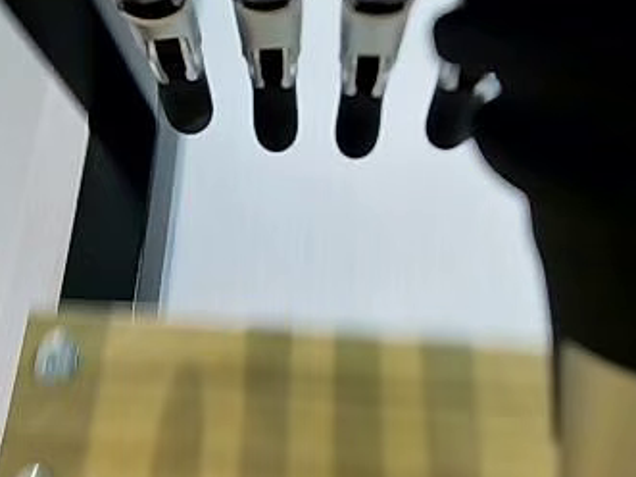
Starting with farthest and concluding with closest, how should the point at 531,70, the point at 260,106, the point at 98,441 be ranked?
the point at 260,106
the point at 98,441
the point at 531,70

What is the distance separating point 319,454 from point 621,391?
0.242ft

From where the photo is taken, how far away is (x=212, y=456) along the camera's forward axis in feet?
0.412

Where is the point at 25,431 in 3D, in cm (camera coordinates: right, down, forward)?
(-6.3, 4.2, 13.6)

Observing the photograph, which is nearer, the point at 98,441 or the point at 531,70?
the point at 531,70

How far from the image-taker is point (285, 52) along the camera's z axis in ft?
0.498

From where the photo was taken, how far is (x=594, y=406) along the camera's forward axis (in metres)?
0.070

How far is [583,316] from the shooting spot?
0.213ft

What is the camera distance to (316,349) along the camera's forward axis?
0.142m

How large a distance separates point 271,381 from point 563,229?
0.087m

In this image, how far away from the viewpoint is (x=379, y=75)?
129mm

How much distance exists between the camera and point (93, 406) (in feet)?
0.447

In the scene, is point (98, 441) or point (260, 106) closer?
point (98, 441)

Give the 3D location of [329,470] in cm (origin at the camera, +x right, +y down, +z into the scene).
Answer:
(0.3, 4.8, 12.4)

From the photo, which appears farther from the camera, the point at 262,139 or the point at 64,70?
the point at 262,139

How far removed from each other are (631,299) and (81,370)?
0.120 meters

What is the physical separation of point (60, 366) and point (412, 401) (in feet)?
0.262

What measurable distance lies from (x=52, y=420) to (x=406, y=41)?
19.9cm

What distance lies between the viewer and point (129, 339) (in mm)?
143

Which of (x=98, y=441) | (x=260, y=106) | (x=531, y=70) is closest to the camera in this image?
(x=531, y=70)

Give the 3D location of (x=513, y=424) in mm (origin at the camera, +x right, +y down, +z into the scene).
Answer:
(42, 40, 126)

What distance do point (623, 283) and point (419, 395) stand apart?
78 millimetres

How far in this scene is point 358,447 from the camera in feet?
0.415
